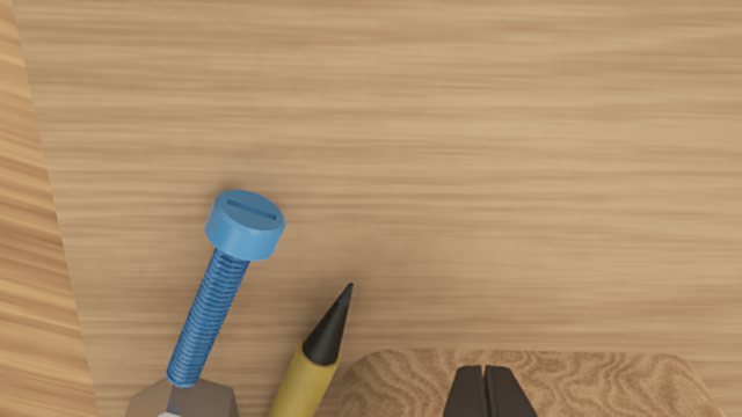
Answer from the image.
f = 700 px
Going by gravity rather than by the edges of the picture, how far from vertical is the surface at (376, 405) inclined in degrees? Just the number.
0

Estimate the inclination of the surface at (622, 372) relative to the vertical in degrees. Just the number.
0

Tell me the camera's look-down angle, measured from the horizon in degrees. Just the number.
59

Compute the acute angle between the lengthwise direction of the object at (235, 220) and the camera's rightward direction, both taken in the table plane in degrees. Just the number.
66

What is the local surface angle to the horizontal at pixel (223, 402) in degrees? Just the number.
90

